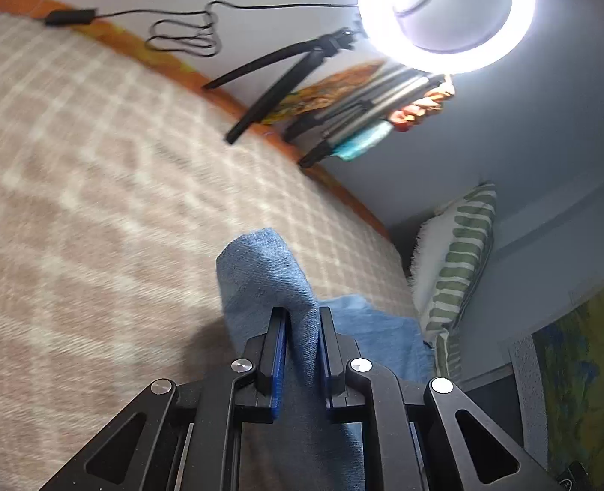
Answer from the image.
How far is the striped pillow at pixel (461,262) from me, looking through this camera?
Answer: Roughly 671 millimeters
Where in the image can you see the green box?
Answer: No green box in view, so I can't say.
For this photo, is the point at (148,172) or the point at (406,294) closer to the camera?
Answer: The point at (148,172)
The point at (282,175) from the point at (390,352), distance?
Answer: Roughly 267 millimeters
